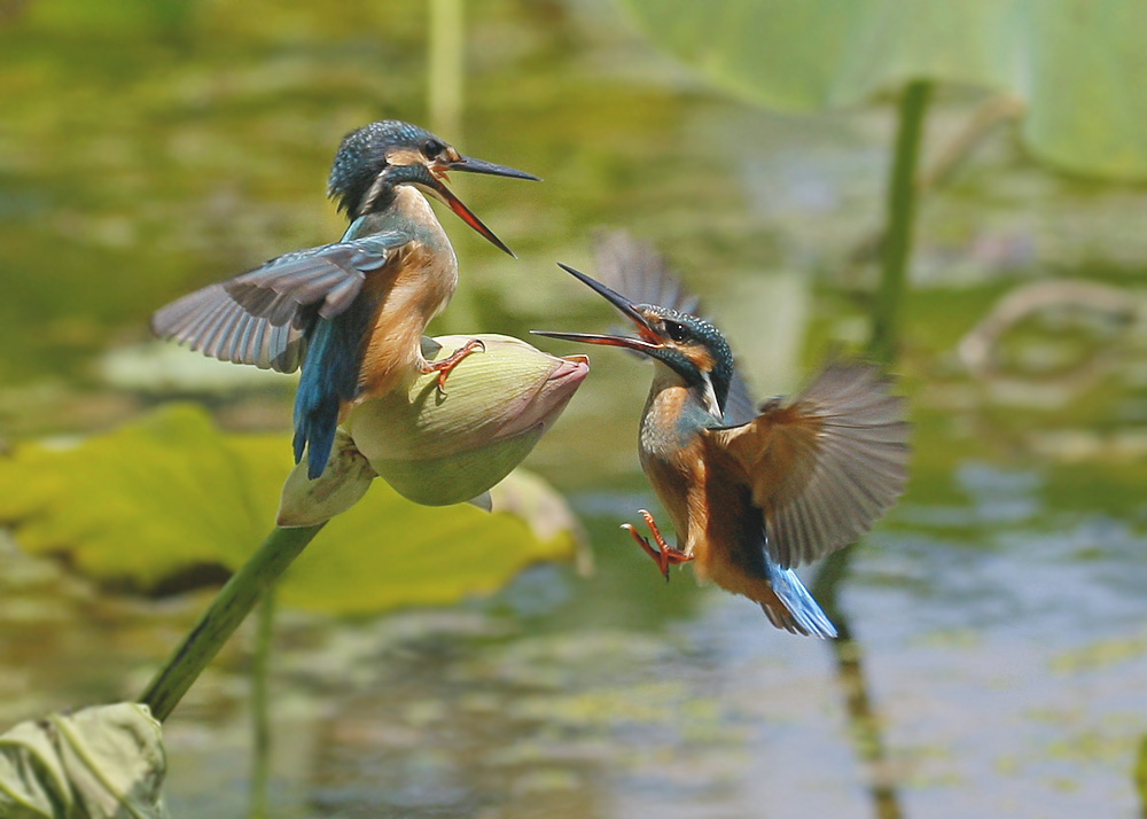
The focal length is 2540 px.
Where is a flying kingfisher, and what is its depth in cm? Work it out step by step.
Position in the image: (751, 452)
Edges: (566, 266), (834, 634)
Size in pixels = √((834 − 566)² + (634 − 266)²) = 455 px
Actual size ≈ 16.0 cm
Depth = focal length × actual size / size in pixels = 2540 × 16.0 / 455 = 89.3 cm
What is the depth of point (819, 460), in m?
0.887
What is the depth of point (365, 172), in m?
0.842
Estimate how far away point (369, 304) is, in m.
0.831
